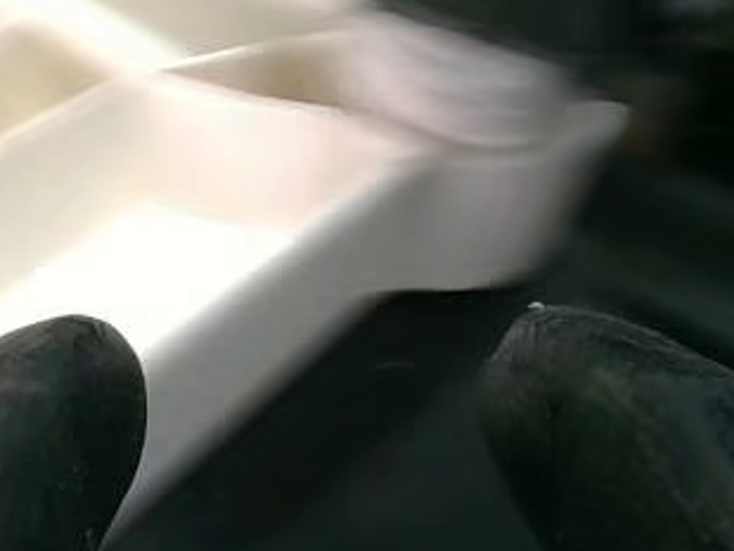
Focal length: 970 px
How far does the camera sit from pixel (x=98, y=455)? I'd say 8.3 cm.
How much distance separates the camera from pixel (x=79, y=500)? Roughly 7.6 cm.
Where along the depth axis is pixel (x=43, y=426), counting from the camera? Roughly 7.2 cm.
Going by depth from the camera, is pixel (x=413, y=100) the nearer one relative to pixel (x=590, y=431)? True or false? false
Guess how far pixel (x=219, y=441) is from the lens. The camera is 13.9 cm from pixel (x=219, y=441).
